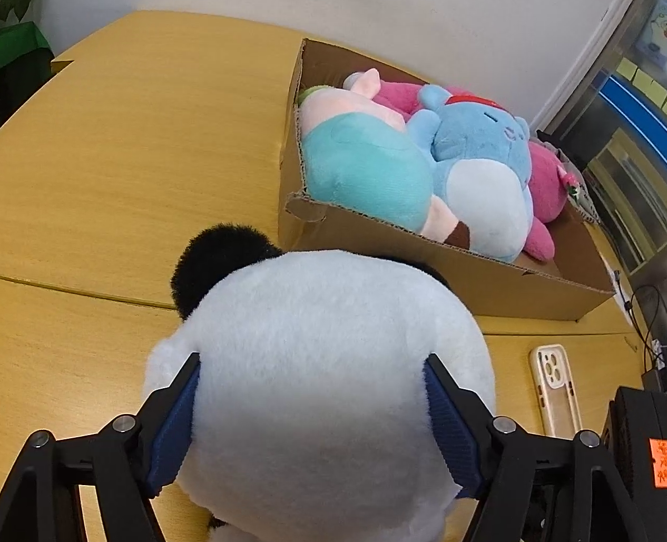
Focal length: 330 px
1. Along the viewing direction, how far away is the spot at <477, 482>? Round it.
2 inches
2. At what distance from the camera does the spot at <65, 226> appear? Round it.
8 inches
3. Which object has the greater depth, the spot at <242, 313> or the spot at <148, 508>?
the spot at <242, 313>
4. How far back from the lens is the spot at <438, 206>? Round it.
9 inches
5. how far apart the spot at <242, 313> and the spot at <148, 508>
Round it.
3 inches
6. Measure the spot at <438, 206> to the spot at <477, 482>, straight line. Round it.
8 inches
7. Say which is more distant from the camera: the spot at <211, 204> or the spot at <45, 339>.
the spot at <211, 204>
